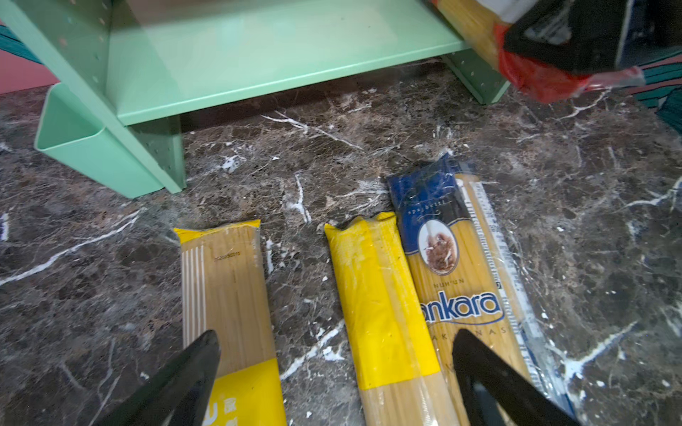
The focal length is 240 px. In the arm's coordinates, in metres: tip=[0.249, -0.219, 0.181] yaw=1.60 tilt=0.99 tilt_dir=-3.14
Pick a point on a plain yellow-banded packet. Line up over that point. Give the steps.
Plain yellow-banded packet: at (401, 382)
Going straight down, the gripper lands at: (323, 350)
Error right in the picture: about 0.066 m
Error up in the picture: about -0.023 m
Picture right, in the arm's axes = (cos(yaw), sin(yaw)) = (cos(1.60), sin(1.60)) = (-0.029, 1.000)
Picture up, in the arm's axes = (-sin(yaw), cos(yaw)) = (-1.000, -0.029)
Move = error right * picture right + error up * picture up = 0.066 * (-0.029, 1.000) + (-0.023) * (-1.000, -0.029) = (0.021, 0.067) m
Goal = tip + move = (0.249, -0.219) + (0.021, 0.067) = (0.270, -0.152) m
Distance to move = sqrt(0.021^2 + 0.067^2) = 0.070 m
Lined up already (within 0.02 m)? 0.070 >= 0.02, so no
